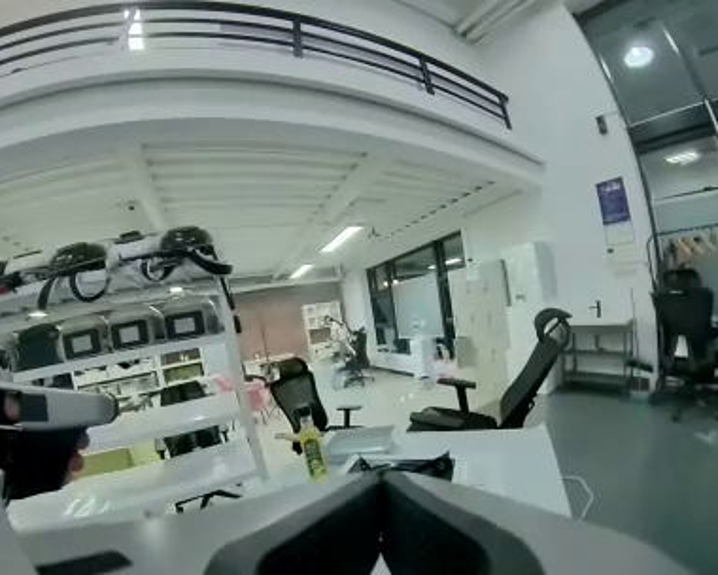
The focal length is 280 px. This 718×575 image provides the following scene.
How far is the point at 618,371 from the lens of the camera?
2.10m

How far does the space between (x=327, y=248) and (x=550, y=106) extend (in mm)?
3536

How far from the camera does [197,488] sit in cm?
122.4

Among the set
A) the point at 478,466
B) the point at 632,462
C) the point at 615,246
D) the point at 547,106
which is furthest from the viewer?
the point at 547,106

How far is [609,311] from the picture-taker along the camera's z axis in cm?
227.3

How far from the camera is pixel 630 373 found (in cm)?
195.3

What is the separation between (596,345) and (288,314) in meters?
5.48

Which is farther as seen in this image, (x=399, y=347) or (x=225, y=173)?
(x=399, y=347)

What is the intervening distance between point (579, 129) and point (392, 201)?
7.994 feet

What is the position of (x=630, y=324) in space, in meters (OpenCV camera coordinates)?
(2.584, 0.253, 2.039)

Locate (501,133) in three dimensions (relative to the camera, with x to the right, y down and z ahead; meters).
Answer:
(1.363, -1.572, 2.524)

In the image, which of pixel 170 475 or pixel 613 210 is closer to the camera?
pixel 170 475

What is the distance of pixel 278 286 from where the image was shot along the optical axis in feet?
20.12

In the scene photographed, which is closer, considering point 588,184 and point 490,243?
point 588,184

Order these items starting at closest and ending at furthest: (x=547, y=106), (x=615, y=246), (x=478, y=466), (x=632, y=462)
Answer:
(x=478, y=466) < (x=632, y=462) < (x=615, y=246) < (x=547, y=106)

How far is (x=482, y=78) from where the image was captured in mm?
3181

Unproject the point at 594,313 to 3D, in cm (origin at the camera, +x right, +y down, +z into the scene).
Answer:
(244.3, 18.4, 241.6)

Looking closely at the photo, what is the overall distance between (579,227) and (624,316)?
1.05m

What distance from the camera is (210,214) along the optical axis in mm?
3275

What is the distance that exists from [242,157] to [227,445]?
2.32 meters

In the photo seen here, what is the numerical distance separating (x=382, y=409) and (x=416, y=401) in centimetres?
49.8

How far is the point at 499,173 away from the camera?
8.663 feet

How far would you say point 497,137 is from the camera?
2.47 metres
